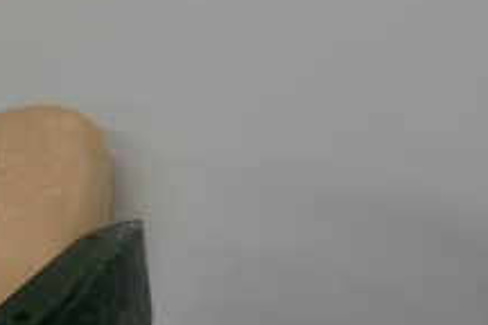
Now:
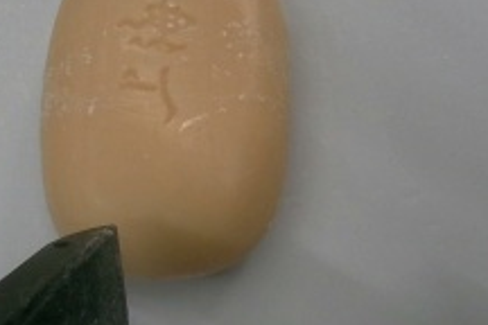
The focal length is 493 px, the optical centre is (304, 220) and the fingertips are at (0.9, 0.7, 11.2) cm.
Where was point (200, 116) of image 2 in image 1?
[18, 209]
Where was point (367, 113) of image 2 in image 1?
[187, 206]
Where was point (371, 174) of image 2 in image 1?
[193, 248]
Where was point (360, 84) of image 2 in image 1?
[181, 188]
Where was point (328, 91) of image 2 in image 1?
[155, 198]
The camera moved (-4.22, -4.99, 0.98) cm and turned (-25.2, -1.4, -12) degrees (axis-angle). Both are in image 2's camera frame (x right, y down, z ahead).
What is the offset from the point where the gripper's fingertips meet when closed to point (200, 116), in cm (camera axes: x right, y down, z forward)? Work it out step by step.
In image 1: (18, 209)
Lens distortion: small
Without the rotation = (18, 209) rotated by (25.2, 1.4, 12) degrees = (28, -92)
Parallax in y = -92 - 116 = -208 px
Pixels from centre = -92 - 220 = -312 px
Depth = (focal length · move down - pixels from centre · move ahead) / parallax = (493 · (-4.99) - (-312) · 0.98) / (-208) = (-2460.07 - (-305.76)) / (-208) = -2154.31 / (-208) = 10.4 cm
Right of the camera = (x - centre x) · depth / focal length = (200 - 304) · 10.4 / 493 = -2.2 cm
Down from the camera = (y - centre y) · depth / focal length = (116 - 220) · 10.4 / 493 = -2.2 cm
Offset = (right, down, depth) - fingertips = (-2.2, -2.2, 10.4) - (0.9, 0.7, 11.2) = (-3.1, -2.9, -0.8) cm
Between the fingers? no
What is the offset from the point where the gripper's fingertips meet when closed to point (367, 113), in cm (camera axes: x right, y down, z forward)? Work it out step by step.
In image 1: (187, 206)
Lens distortion: small
Without the rotation = (187, 206) rotated by (25.2, 1.4, 12) degrees = (216, -54)
Parallax in y = -54 - 113 = -167 px
Pixels from centre = -54 - 220 = -274 px
Depth = (focal length · move down - pixels from centre · move ahead) / parallax = (493 · (-4.99) - (-274) · 0.98) / (-167) = (-2460.07 - (-268.52)) / (-167) = -2191.55 / (-167) = 13.1 cm
Right of the camera = (x - centre x) · depth / focal length = (367 - 304) · 13.1 / 493 = 1.7 cm
Down from the camera = (y - centre y) · depth / focal length = (113 - 220) · 13.1 / 493 = -2.8 cm
Offset = (right, down, depth) - fingertips = (1.7, -2.8, 13.1) - (0.9, 0.7, 11.2) = (0.8, -3.5, 1.9) cm
Between the fingers? no
